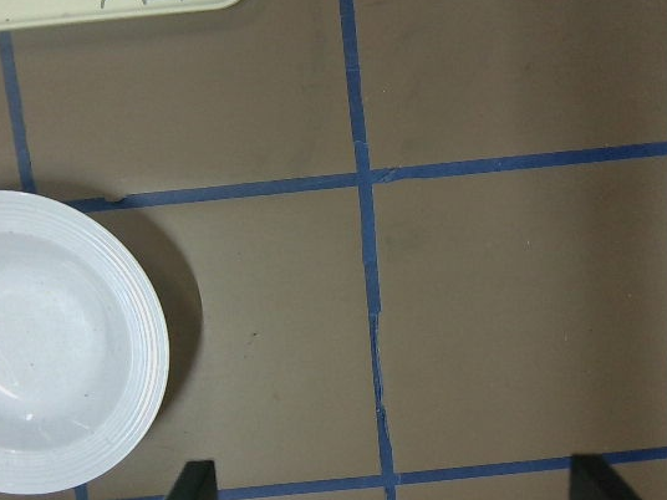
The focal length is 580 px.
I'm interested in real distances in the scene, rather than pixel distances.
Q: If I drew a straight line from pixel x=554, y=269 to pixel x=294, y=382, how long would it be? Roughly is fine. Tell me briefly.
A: Between pixel x=554, y=269 and pixel x=294, y=382, the distance is 217 millimetres.
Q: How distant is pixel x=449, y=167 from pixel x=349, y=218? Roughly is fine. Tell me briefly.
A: The distance of pixel x=349, y=218 from pixel x=449, y=167 is about 83 millimetres.
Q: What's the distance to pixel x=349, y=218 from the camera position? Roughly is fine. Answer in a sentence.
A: From where the picture was taken, pixel x=349, y=218 is about 428 millimetres away.
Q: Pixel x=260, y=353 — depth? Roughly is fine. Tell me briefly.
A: By my estimate, pixel x=260, y=353 is 444 millimetres from the camera.
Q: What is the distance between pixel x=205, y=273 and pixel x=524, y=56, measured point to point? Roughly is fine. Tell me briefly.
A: distance from pixel x=205, y=273 to pixel x=524, y=56 is roughly 281 millimetres
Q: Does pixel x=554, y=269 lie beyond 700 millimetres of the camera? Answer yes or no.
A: no
